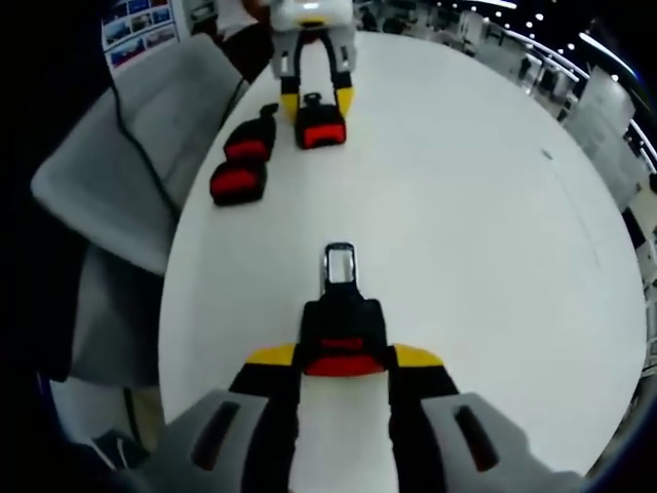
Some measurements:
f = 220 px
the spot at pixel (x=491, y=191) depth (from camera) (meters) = 0.194
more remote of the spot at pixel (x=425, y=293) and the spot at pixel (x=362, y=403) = spot at pixel (x=425, y=293)
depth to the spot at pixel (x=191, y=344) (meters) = 0.133
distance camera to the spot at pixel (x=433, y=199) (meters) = 0.187
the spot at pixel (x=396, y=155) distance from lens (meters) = 0.215
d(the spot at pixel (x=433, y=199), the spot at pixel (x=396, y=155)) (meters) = 0.068
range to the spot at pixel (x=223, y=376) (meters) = 0.123
